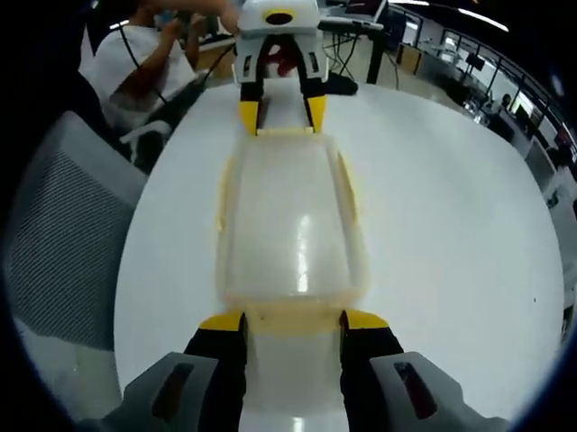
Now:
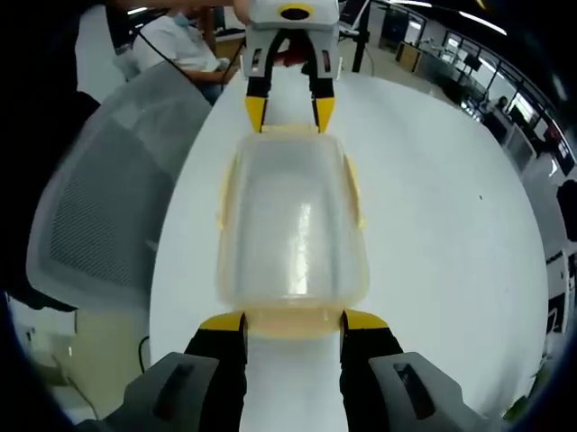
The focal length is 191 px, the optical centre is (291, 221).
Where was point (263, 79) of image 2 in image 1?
moved
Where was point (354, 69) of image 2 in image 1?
[369, 80]
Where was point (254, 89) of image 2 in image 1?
moved
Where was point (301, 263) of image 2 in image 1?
moved
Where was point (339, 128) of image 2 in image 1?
[386, 249]
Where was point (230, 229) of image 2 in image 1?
moved
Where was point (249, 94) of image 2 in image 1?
moved
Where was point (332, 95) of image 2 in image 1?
moved
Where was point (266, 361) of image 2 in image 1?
out of view
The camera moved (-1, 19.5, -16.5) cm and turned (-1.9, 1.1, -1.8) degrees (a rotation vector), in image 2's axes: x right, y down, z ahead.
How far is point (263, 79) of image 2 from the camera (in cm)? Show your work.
Same point in image 1: it moved, so can't triangulate
Estimated depth ≈ 16.3 cm
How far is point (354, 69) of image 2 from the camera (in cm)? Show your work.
Same point in image 1: (369, 80)
Lens distortion: too large to triangulate
Estimated depth ≈ 63.9 cm
